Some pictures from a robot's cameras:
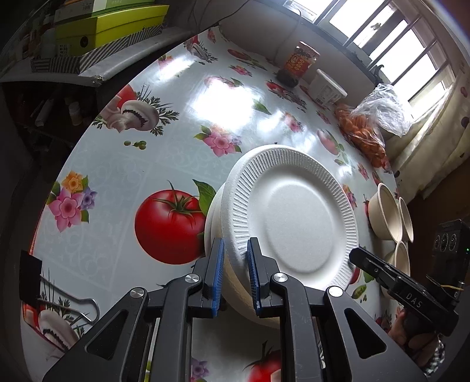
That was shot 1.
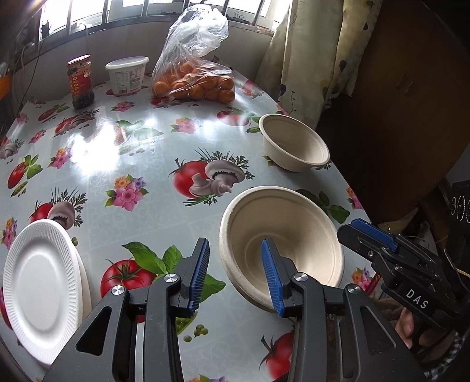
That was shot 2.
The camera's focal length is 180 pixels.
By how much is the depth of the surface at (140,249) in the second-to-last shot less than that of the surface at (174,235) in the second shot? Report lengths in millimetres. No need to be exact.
60 mm.

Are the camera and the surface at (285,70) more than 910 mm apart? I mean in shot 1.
No.

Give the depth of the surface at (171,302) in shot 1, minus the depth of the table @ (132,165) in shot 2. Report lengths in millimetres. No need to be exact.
-166 mm.

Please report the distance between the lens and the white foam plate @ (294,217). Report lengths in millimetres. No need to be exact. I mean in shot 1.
167 mm.

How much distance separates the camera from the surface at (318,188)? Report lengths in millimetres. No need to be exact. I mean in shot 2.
288 mm.

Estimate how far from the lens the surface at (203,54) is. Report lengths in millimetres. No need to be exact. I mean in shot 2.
300 mm.

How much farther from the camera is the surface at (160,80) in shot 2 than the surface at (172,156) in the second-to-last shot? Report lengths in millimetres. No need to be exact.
153 mm.

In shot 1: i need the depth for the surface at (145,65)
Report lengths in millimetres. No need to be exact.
305 mm.

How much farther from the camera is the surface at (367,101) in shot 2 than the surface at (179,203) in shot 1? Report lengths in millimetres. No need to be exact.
464 mm.

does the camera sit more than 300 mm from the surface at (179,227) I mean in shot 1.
No.

